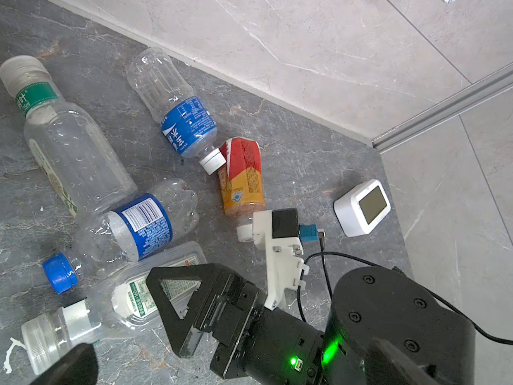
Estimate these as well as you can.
If the orange bottle at 242,173 and the blue-labelled bottle at 118,237 swapped places, on which side of the orange bottle at 242,173 would the blue-labelled bottle at 118,237 then be in the image, right or left?
right

To centre the blue-labelled bottle at 118,237 in the photo, should the camera be panned left or right?
left

If a horizontal line swept up the image from its bottom edge, which would it touch first, the orange bottle at 242,173 or the blue-labelled bottle at 118,237?
the blue-labelled bottle

